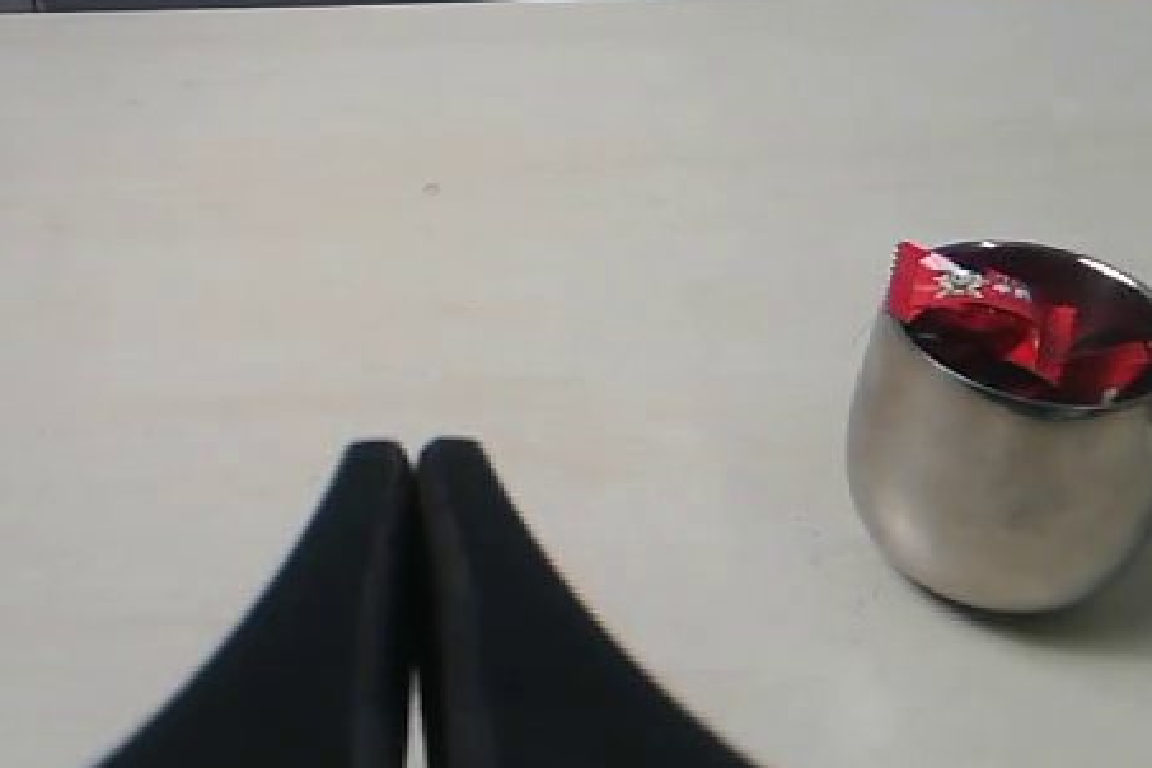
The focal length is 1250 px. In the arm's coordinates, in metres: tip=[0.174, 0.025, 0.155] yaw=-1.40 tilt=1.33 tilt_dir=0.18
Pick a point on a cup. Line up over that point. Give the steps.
Cup: pixel (1013, 453)
Going straight down, the gripper lands: below the picture
Gap right in the picture ≈ 0.141 m
Gap up in the picture ≈ 0.133 m
Picture right, in the arm's axes = (cos(yaw), sin(yaw)) = (cos(-1.40), sin(-1.40)) = (0.170, -0.985)
Picture up, in the arm's axes = (-sin(yaw), cos(yaw)) = (0.985, 0.170)
Move = gap right × picture right + gap up × picture up = 0.141 × (0.170, -0.985) + 0.133 × (0.985, 0.170) = (0.155, -0.116) m
Target = tip + move = (0.174, 0.025) + (0.155, -0.116) = (0.329, -0.091) m
Length of the move = √(0.155² + (-0.116)²) = 0.194 m
Already lined up (within 0.02 m)? 0.194 ≥ 0.02, so no
